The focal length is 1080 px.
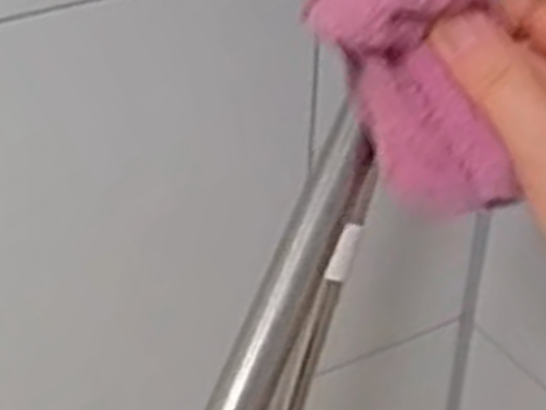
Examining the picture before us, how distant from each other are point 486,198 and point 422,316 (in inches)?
25.81

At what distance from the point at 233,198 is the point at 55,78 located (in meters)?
0.171

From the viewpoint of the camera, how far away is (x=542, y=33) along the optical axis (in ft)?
1.268

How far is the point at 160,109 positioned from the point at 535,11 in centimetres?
48.9

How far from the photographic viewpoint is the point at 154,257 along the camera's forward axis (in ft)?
2.861

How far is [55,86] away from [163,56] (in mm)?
87

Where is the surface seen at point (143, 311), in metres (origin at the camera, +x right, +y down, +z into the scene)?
(-0.106, 0.086, 0.879)

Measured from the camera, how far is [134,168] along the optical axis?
0.851 meters

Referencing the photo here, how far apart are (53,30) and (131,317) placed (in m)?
0.242

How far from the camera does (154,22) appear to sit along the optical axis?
31.77 inches

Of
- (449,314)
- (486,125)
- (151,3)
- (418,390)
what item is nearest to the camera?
(486,125)

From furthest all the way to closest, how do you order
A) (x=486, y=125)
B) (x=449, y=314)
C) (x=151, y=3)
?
(x=449, y=314) > (x=151, y=3) > (x=486, y=125)

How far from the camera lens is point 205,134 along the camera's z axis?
84.9cm

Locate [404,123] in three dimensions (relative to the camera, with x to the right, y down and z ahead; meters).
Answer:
(0.044, -0.028, 0.366)

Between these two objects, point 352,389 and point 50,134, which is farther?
point 352,389

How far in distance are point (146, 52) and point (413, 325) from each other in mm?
370

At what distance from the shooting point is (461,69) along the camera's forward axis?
36.5 cm

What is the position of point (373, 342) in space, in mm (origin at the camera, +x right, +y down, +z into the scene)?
(89, 123, 988)

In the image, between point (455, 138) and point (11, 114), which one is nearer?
point (455, 138)

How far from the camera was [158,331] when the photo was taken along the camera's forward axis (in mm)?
883

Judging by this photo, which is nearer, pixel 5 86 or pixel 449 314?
pixel 5 86

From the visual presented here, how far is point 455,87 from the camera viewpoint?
1.198 feet

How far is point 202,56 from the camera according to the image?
82.3 centimetres
